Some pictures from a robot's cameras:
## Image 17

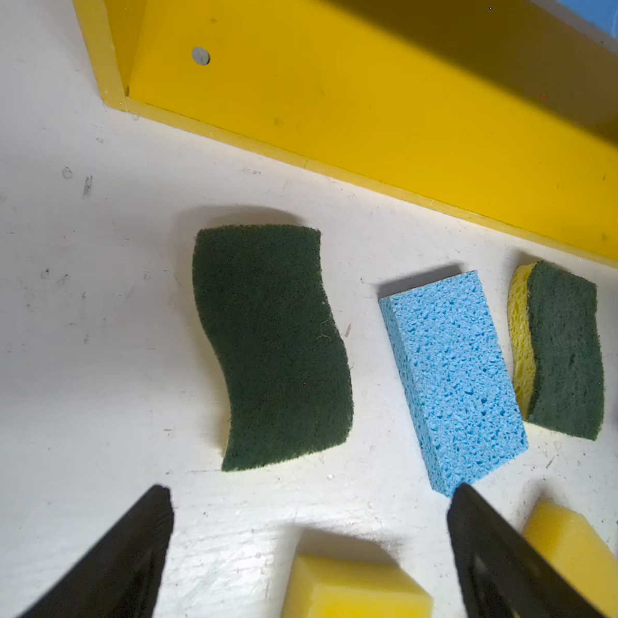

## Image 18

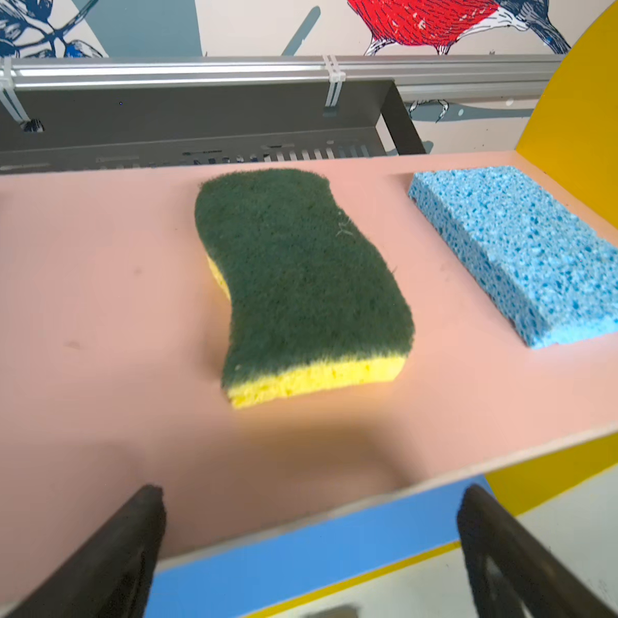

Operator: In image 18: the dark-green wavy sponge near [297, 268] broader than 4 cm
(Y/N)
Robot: Y
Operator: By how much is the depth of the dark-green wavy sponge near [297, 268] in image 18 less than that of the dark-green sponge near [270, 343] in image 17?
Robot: 4.1 cm
